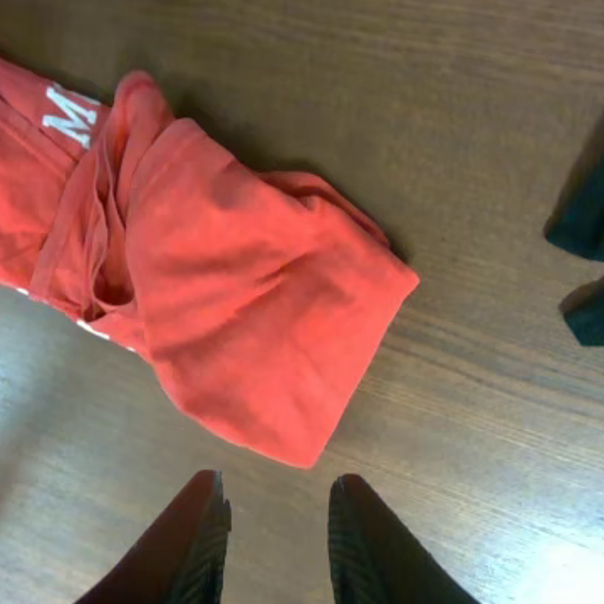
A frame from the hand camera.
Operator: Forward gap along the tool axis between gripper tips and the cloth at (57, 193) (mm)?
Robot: Around 283 millimeters forward.
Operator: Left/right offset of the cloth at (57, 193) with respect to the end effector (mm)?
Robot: That's 146 millimeters left.
